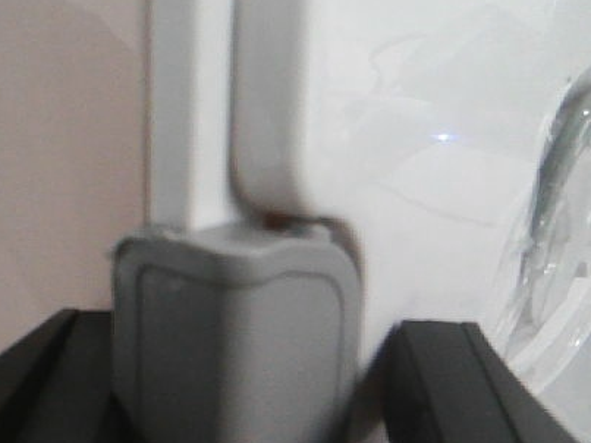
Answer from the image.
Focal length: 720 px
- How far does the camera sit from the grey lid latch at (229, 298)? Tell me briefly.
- I'd say 0.081 m.
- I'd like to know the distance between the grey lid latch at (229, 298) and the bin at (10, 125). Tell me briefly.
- I'd say 0.058 m.
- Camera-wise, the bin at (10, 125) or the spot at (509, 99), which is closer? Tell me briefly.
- I'd say the bin at (10, 125).
